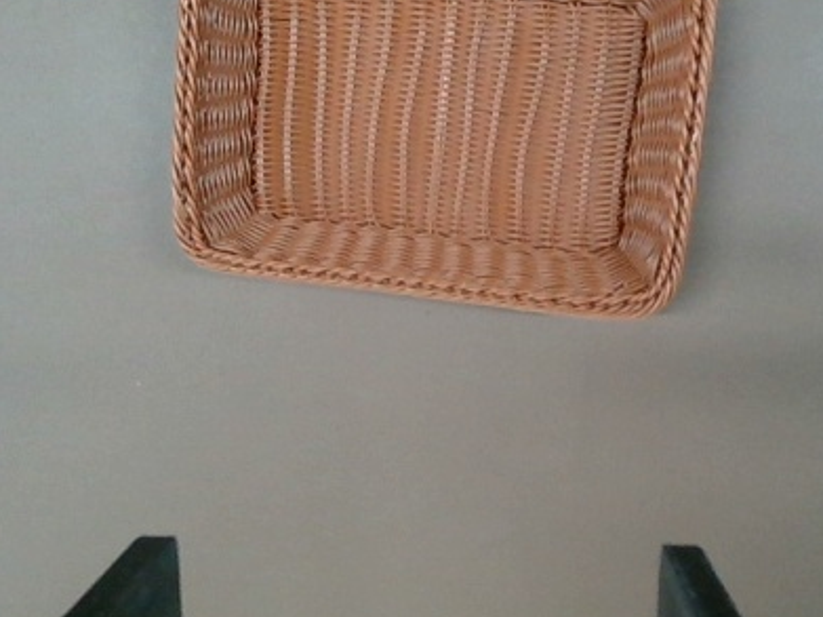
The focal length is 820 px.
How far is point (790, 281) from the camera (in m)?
0.59
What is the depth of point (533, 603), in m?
0.64
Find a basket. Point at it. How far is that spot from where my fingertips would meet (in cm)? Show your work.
Where the fingertips would meet: pixel (420, 589), depth ≈ 16.4 cm
Basket: pixel (434, 104), depth ≈ 58.5 cm
Ahead = object depth − fingertip depth = 58.5 − 16.4 = 42.1 cm
Right of the fingertips ≈ -1.6 cm
Down from the fingertips ≈ -18.9 cm
Straight-line distance = √(ahead² + right² + down²) = √(42.1² + (-1.6)² + (-18.9)²) = 46.2 cm
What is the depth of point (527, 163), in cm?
58.8
